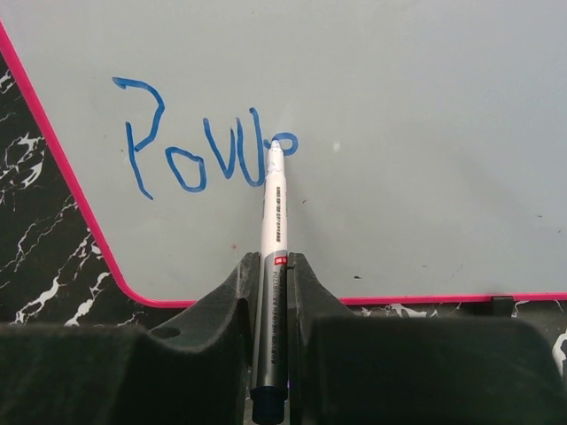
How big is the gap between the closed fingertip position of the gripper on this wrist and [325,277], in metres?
0.096

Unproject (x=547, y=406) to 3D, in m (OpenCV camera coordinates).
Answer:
(0.020, 0.015, 0.028)

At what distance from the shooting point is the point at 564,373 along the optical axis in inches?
9.86

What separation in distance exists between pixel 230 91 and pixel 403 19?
0.267 ft

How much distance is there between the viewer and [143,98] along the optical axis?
0.184 m

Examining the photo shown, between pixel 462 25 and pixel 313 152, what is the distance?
3.35 inches

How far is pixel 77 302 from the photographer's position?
0.988 ft

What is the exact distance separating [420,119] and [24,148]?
0.357 m

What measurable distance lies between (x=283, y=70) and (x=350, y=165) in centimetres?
5.8

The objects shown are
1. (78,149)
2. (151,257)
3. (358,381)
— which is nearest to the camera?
(358,381)

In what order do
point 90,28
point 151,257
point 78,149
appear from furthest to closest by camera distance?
point 151,257, point 78,149, point 90,28

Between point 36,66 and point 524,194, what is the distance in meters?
0.249

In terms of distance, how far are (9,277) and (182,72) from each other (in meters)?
0.253

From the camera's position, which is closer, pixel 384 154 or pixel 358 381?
pixel 358 381

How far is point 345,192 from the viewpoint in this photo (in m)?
0.206

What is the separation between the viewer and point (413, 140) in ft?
0.617

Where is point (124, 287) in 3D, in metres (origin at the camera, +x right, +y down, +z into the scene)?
(-0.108, 0.051, 0.262)

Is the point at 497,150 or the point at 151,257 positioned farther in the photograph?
the point at 151,257

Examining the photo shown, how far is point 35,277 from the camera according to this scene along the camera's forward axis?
1.024ft

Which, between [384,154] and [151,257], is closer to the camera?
[384,154]

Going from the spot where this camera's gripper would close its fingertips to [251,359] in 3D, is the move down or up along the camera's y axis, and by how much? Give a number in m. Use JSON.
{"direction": "down", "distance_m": 0.022}

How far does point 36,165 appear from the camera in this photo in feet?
1.163

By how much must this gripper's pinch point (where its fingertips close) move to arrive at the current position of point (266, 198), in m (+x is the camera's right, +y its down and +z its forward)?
(-0.003, -0.025, 0.011)

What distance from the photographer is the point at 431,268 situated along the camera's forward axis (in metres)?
0.231

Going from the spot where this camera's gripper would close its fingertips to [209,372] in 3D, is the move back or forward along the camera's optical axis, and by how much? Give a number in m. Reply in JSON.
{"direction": "back", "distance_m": 0.093}

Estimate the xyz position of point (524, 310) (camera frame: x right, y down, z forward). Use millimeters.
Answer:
(172, 70, 267)

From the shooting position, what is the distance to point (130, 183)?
20.9cm
